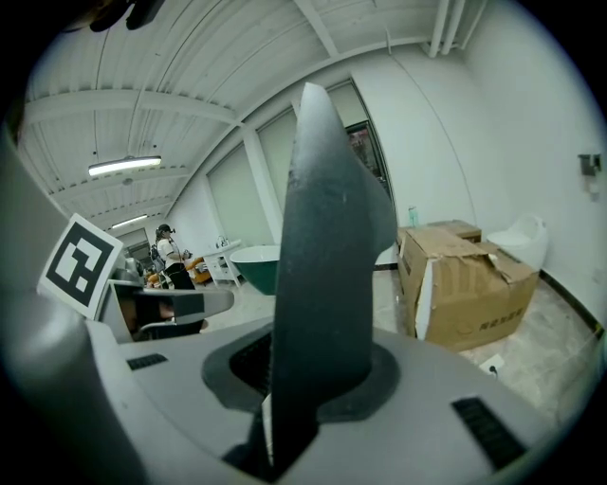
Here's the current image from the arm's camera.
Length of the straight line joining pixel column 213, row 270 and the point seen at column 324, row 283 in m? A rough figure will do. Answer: 3.4
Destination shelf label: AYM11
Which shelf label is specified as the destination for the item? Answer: The specified destination shelf label is AYM11.
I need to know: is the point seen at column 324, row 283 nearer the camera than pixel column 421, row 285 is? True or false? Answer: true
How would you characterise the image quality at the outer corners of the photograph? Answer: Dark and heavily vignetted.
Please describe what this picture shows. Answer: A wide-angle view from a gripper shows a dark grey upright finger in the foreground, with a cardboard box, a green and white tub, a black-and-white square marker and a person in a white-walled room behind it.
